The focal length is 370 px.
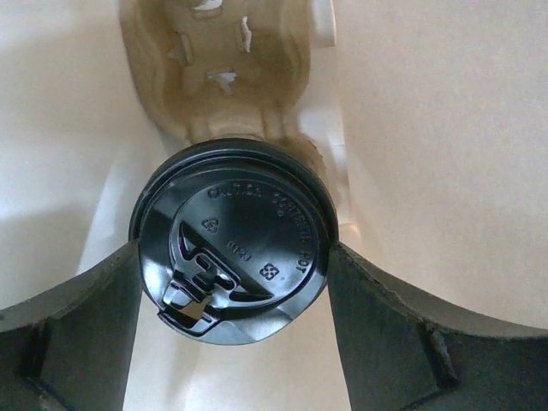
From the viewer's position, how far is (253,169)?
5.19 inches

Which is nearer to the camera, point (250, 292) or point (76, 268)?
point (250, 292)

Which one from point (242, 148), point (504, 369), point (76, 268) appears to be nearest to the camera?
point (504, 369)

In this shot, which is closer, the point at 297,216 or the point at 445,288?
the point at 297,216

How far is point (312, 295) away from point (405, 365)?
77mm

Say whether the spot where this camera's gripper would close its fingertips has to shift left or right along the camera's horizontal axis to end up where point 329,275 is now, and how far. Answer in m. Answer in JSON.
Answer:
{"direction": "right", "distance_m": 0.036}

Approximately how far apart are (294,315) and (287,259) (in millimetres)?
28

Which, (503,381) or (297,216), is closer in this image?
(503,381)

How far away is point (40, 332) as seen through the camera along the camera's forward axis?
0.213 feet

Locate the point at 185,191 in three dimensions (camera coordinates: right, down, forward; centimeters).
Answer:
(-3.3, -0.5, 13.3)

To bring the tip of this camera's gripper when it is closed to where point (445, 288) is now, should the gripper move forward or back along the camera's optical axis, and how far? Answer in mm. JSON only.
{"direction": "forward", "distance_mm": 93}

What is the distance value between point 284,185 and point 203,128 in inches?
2.67

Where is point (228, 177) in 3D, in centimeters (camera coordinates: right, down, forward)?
(-1.7, -1.0, 13.2)

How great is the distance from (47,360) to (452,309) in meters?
0.084

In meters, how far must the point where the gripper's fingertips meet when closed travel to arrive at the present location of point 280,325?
0.041

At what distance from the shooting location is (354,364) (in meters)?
0.113

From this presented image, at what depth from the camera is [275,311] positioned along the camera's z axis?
159mm

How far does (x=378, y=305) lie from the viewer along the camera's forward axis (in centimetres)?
9.5

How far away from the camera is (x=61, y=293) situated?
8.7 centimetres

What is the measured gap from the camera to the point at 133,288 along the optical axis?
12.3 cm

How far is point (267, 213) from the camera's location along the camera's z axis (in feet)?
0.459

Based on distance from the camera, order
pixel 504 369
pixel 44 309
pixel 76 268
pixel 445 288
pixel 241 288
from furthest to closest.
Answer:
pixel 445 288, pixel 76 268, pixel 241 288, pixel 44 309, pixel 504 369

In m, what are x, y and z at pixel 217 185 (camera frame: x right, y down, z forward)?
(-0.021, -0.007, 0.133)

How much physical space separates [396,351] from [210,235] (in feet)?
0.266

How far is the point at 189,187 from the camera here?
0.132 m

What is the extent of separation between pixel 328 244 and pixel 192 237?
0.053 meters

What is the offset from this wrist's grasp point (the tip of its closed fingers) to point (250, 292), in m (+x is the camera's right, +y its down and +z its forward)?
(0.005, 0.019, 0.007)
